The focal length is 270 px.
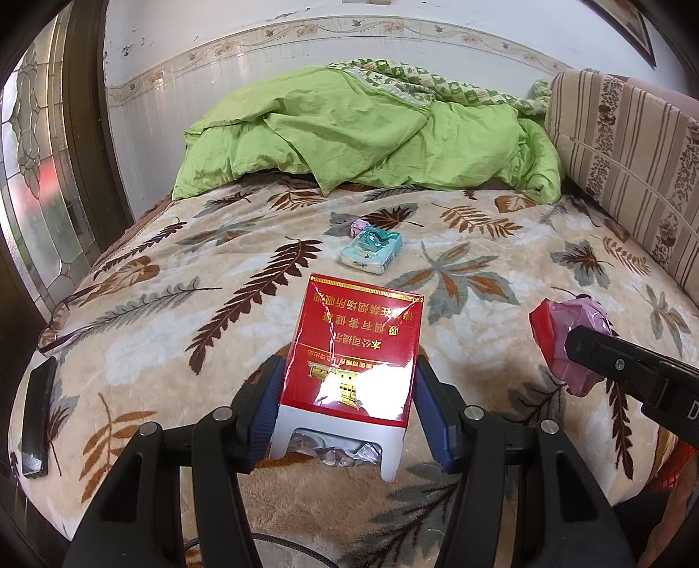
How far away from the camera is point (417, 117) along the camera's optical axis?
0.543 m

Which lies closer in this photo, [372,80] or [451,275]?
[451,275]

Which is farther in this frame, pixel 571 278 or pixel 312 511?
pixel 571 278

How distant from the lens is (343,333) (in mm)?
113

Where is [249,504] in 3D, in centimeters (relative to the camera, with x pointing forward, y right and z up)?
(11.2, -5.8, -12.5)

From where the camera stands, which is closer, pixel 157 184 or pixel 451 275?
pixel 451 275

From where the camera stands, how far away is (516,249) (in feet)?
1.109

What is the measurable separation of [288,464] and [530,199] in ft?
2.421

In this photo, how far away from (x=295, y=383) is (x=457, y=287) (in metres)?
0.231

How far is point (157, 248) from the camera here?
40.4 centimetres

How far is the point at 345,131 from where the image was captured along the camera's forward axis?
501 mm

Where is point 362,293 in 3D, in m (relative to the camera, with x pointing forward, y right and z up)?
(0.122, 0.006, -0.001)

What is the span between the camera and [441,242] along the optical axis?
36.2cm

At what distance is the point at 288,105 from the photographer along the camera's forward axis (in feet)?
1.610

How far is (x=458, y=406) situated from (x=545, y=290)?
271 mm

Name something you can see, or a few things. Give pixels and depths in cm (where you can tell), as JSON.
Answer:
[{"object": "leaf-patterned beige blanket", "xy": [175, 315], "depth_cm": 25.2}, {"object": "small teal tissue packet", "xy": [371, 247], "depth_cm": 32.1}, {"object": "red cigarette pack", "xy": [356, 350], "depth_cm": 10.9}, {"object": "black phone-like slab", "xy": [37, 415]}, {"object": "striped cushion", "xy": [634, 166]}, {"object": "bunched green quilt", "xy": [350, 136], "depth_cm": 50.4}]

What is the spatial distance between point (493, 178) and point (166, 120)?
115.3cm

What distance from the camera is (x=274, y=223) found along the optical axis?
0.431 meters
